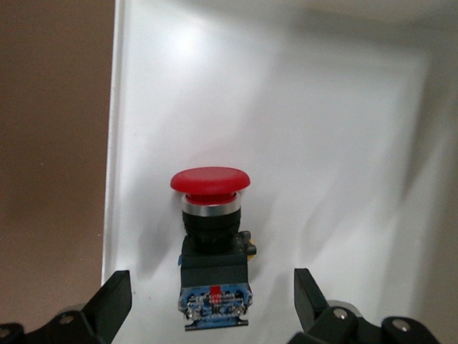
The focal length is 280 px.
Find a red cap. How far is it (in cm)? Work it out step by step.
Location: (205, 185)
Edge pixels: (171, 186), (249, 184)
Size in pixels = sqrt((249 - 171)**2 + (186 - 184)**2) = 78 px
Physical size ~ 5.5 cm
Depth = focal length * physical size / size in pixels = 280 * 5.5 / 78 = 19.7 cm
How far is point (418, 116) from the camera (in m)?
0.226
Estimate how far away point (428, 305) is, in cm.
24.9
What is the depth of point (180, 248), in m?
0.226
